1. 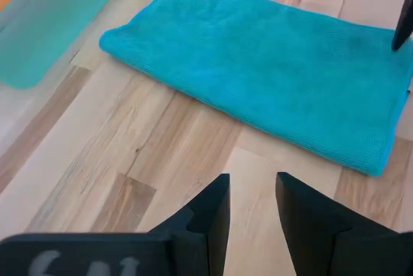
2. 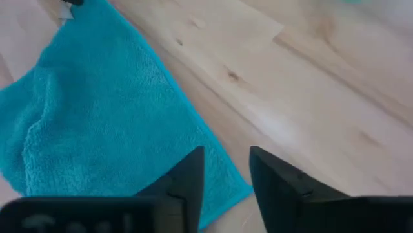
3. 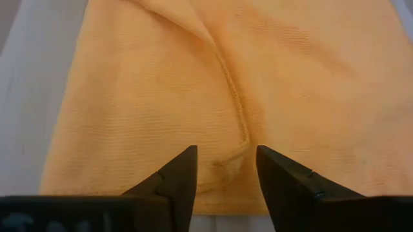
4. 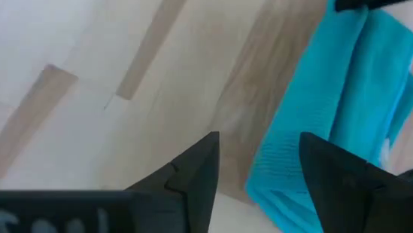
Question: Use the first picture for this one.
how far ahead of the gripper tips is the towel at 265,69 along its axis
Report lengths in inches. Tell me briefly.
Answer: Close to 5.8 inches.

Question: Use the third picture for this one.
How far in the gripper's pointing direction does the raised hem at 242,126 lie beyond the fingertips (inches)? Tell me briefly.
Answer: About 1.1 inches, forward only.

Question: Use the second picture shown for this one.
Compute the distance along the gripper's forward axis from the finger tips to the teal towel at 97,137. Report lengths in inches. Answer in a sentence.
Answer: It's 3.7 inches.

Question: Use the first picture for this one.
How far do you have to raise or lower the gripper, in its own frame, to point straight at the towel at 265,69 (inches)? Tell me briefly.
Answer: A correction of 1.5 inches up.

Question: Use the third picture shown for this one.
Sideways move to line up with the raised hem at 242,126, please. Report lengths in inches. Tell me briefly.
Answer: Estimate: 0.5 inches right.

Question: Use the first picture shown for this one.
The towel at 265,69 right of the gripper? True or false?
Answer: True.

